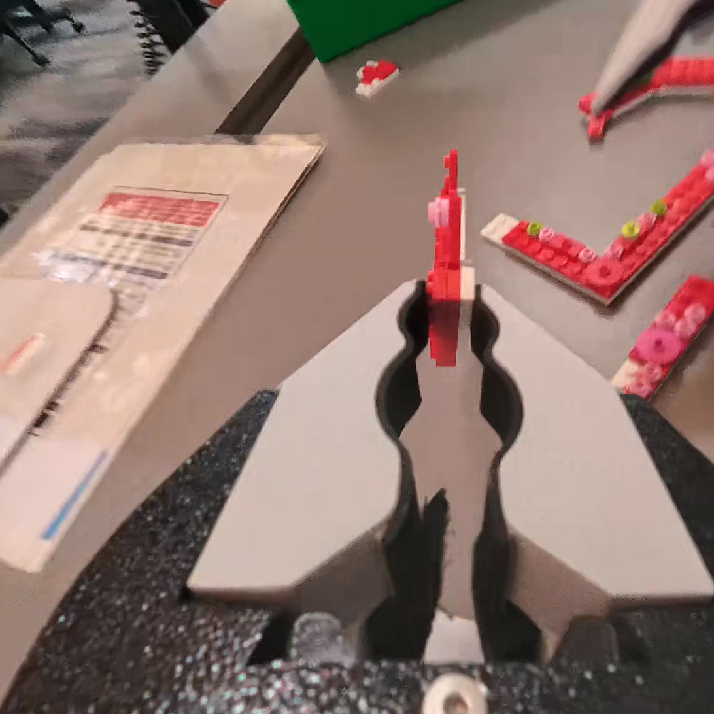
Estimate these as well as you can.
Estimate how far from the lens the red lego strip at (446, 232) is. Report lengths in cm.
Answer:
Approx. 12.9 centimetres
Is the distance from the camera to the spot at pixel (658, 182) greater than the distance to the spot at pixel (237, 554)? (Y/N)
Answer:
Y
In this picture, how far from the camera is the spot at pixel (219, 35) (cm)?
Answer:
Approx. 55.5 centimetres
